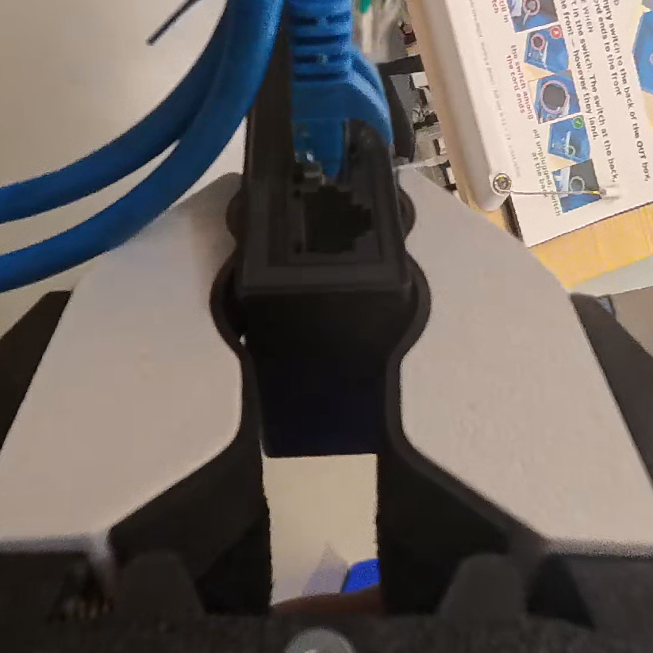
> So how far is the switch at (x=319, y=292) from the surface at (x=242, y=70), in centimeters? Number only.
3.1
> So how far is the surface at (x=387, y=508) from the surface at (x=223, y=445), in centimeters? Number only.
2.2
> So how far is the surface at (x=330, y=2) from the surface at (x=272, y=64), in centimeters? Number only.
3.8
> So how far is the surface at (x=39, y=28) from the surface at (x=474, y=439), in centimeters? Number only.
21.7
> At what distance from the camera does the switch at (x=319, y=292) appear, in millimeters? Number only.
85
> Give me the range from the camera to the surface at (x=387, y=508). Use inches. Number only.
3.2
